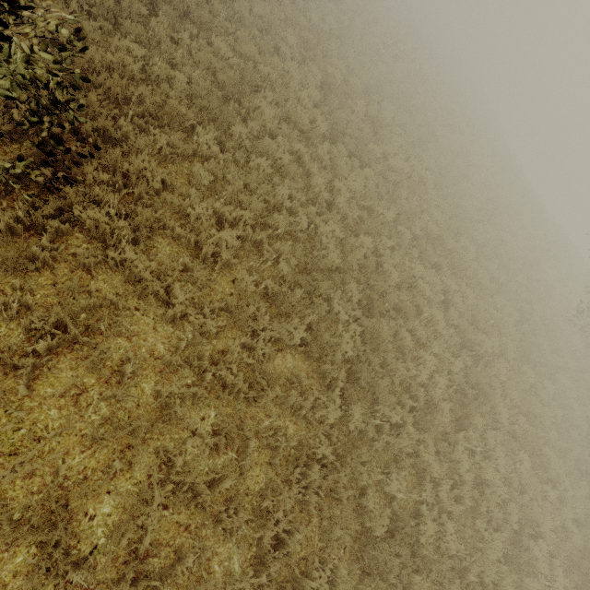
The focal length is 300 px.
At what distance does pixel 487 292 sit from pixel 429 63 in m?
26.6

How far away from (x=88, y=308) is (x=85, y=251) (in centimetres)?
80

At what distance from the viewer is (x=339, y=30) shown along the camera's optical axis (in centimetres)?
1409

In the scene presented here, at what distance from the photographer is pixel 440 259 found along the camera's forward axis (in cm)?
1005

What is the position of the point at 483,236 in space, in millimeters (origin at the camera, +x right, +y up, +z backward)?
(8737, 2713, -13672)

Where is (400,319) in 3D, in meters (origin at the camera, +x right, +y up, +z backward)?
(2.61, -0.60, -7.29)

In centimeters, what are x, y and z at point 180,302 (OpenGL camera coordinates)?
(-173, -12, -445)

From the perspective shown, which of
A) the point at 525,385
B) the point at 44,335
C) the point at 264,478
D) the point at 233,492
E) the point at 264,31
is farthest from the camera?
the point at 264,31

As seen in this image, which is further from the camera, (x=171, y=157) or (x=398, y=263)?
(x=398, y=263)

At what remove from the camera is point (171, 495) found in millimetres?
3340

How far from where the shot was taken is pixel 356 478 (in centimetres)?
464

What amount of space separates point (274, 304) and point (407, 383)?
11.3ft

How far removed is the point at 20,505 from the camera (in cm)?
259

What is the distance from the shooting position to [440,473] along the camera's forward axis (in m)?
5.46

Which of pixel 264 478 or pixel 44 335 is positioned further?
pixel 264 478

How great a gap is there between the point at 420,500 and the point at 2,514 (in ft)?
20.0

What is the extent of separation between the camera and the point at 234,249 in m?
5.39

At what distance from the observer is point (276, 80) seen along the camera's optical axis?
8.21 m

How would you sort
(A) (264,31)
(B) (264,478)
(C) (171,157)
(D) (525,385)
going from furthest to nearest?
(A) (264,31) > (D) (525,385) > (C) (171,157) > (B) (264,478)

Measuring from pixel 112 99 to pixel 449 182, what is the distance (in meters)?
14.9

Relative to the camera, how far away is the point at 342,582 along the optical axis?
13.7 ft

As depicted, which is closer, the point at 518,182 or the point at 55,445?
the point at 55,445
